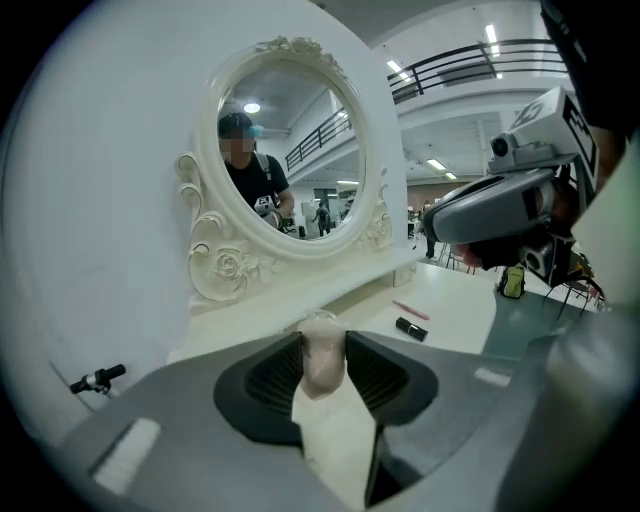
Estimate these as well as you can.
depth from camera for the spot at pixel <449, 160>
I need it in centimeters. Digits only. 310.9
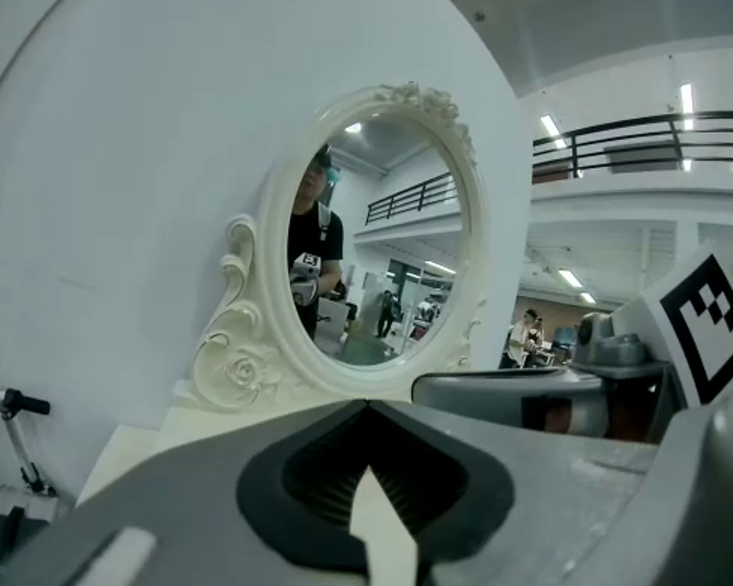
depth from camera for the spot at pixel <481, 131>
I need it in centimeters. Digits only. 54.1
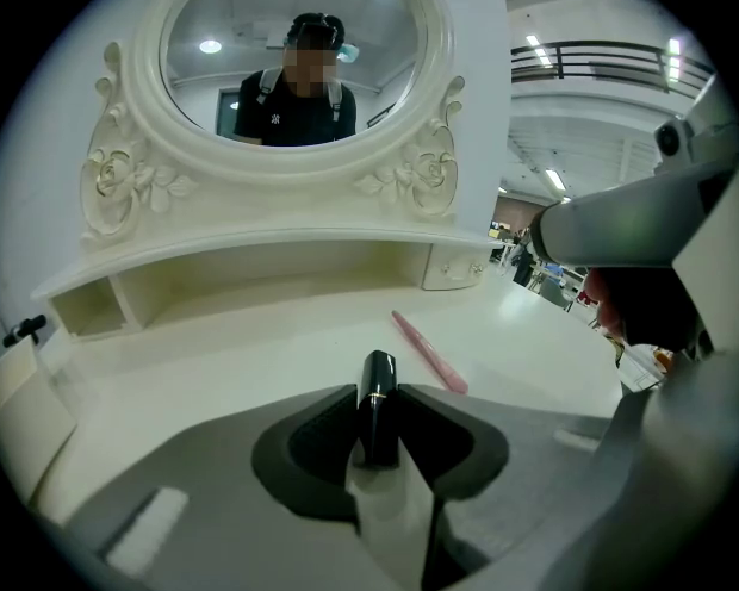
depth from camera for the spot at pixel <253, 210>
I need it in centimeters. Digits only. 21.4
